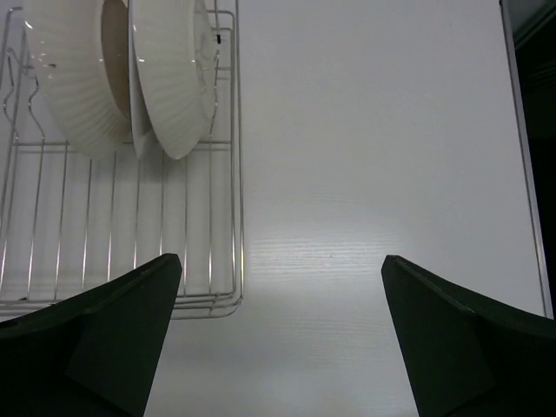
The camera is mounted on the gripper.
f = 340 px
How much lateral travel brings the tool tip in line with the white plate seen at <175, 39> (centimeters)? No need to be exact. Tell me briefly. About 9cm left.
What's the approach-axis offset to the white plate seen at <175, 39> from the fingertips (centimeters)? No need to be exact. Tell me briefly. 22cm.
